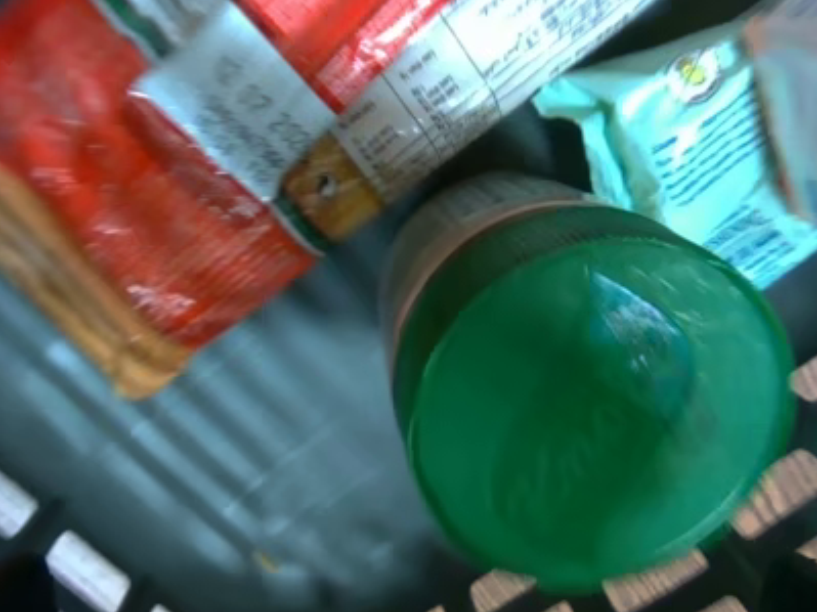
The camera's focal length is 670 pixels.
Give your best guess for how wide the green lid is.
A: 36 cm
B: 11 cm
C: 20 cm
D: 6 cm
D: 6 cm

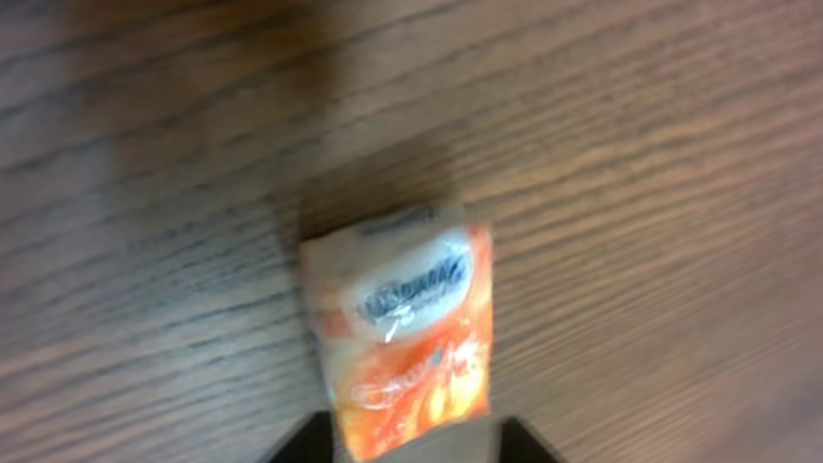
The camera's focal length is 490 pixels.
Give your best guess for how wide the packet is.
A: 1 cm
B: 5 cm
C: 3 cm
B: 5 cm

